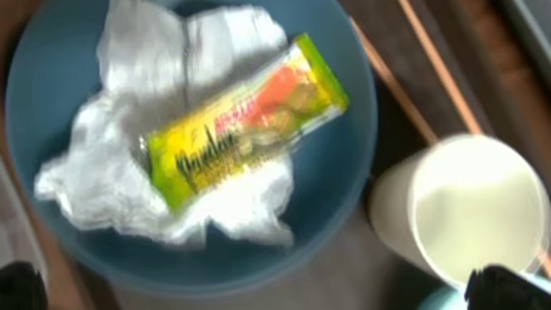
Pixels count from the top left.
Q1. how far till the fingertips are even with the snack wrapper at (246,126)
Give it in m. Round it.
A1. About 0.19 metres along the axis.

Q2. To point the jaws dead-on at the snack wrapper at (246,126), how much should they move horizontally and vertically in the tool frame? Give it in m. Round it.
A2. The gripper should go 0.01 metres left and 0.07 metres down.

